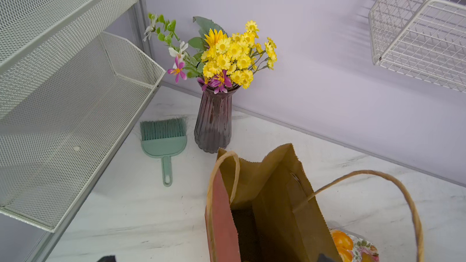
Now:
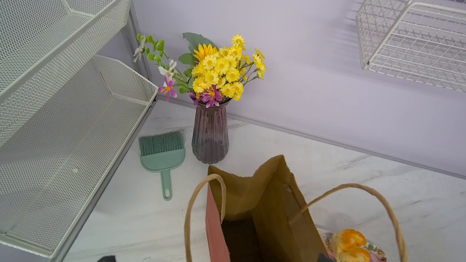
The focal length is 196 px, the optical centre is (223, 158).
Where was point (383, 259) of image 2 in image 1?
[375, 255]
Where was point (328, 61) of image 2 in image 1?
[336, 57]
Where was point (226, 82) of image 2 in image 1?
[237, 68]
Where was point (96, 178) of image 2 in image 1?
[98, 158]
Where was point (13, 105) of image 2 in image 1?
[25, 69]
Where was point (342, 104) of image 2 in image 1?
[346, 102]
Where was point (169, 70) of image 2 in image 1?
[179, 52]
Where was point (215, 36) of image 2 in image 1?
[225, 24]
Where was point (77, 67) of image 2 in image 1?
[87, 39]
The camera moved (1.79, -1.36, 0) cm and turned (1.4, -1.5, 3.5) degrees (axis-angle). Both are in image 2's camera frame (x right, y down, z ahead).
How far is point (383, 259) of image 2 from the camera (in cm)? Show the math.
In image 1: (375, 255)
Lens distortion: small, but non-square pixels can throw off triangulation
Depth ≈ 44.7 cm
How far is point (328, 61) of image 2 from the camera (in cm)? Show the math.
In image 1: (336, 57)
Lens distortion: small, but non-square pixels can throw off triangulation
Depth ≈ 45.4 cm
